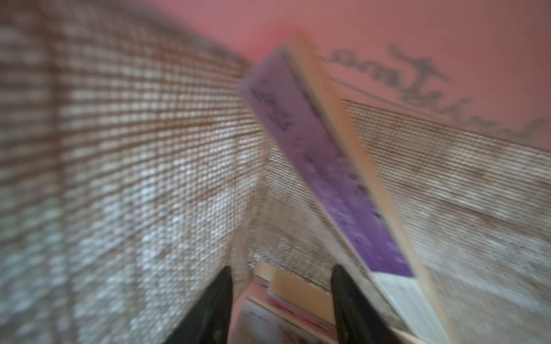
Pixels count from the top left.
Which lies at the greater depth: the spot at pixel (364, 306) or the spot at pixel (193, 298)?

the spot at pixel (193, 298)

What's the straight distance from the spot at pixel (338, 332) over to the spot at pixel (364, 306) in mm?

30 millimetres

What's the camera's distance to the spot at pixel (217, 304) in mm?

75 millimetres

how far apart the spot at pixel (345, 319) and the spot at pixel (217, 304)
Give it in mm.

52 millimetres

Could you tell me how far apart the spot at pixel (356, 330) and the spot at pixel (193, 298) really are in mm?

131 millimetres

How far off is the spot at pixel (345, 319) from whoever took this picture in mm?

80 millimetres

